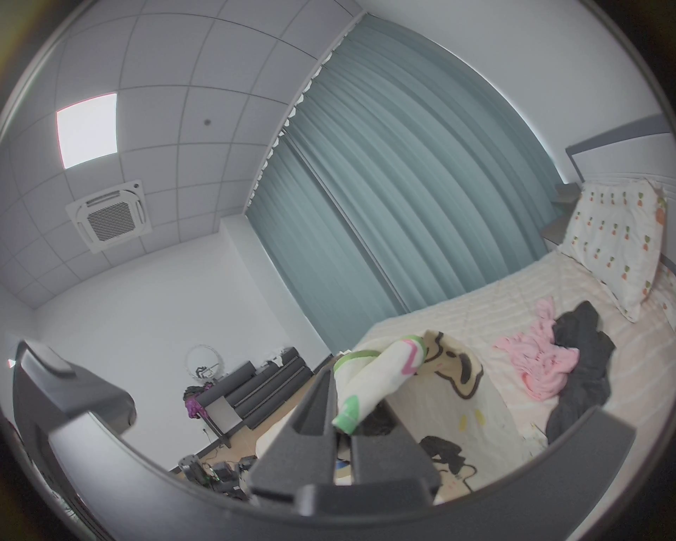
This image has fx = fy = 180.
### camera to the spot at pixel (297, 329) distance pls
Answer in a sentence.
The camera sees the spot at pixel (297, 329) at a depth of 2710 mm.

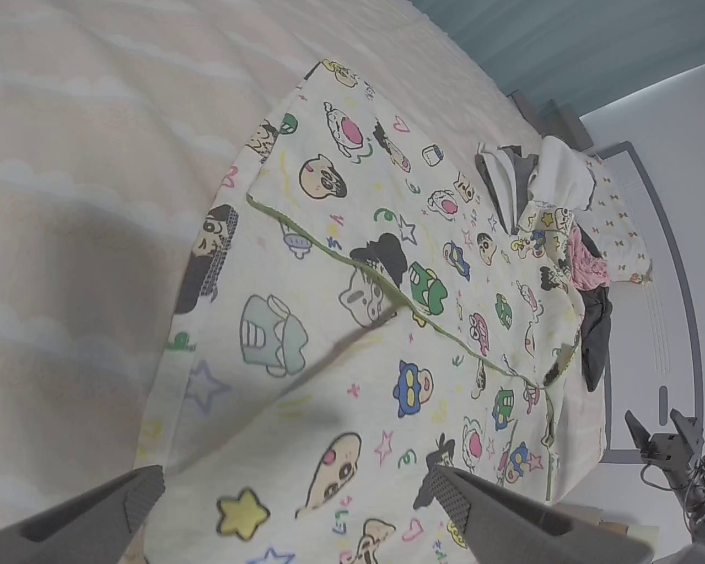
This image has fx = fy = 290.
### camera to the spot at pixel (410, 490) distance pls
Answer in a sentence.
The camera sees the spot at pixel (410, 490) at a depth of 179 mm.

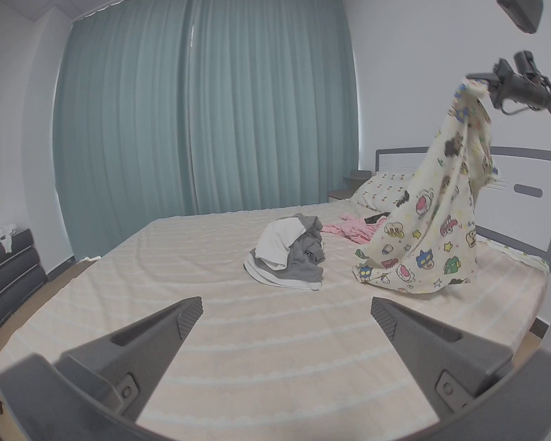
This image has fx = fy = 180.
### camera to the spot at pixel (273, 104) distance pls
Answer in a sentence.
The camera sees the spot at pixel (273, 104) at a depth of 1467 mm.

